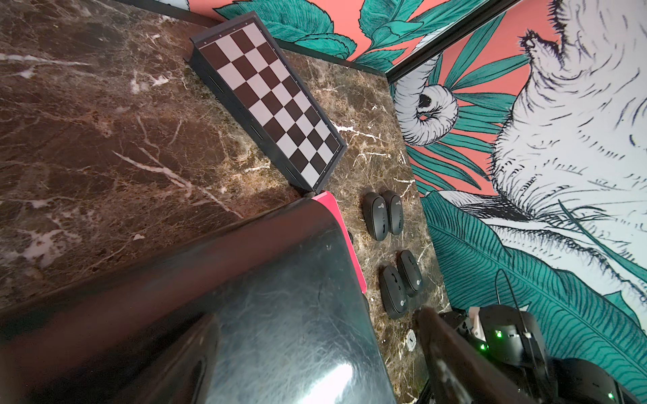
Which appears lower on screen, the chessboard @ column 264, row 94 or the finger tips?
the finger tips
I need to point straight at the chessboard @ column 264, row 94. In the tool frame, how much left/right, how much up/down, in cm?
left 7.6 cm; up 6.3 cm
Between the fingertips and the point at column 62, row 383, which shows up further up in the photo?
the fingertips
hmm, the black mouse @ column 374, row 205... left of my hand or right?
right
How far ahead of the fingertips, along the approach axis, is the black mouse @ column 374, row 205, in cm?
33.2 cm
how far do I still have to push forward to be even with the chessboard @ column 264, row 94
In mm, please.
288 mm
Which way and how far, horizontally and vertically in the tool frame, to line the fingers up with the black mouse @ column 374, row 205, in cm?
right 11.2 cm; down 13.1 cm
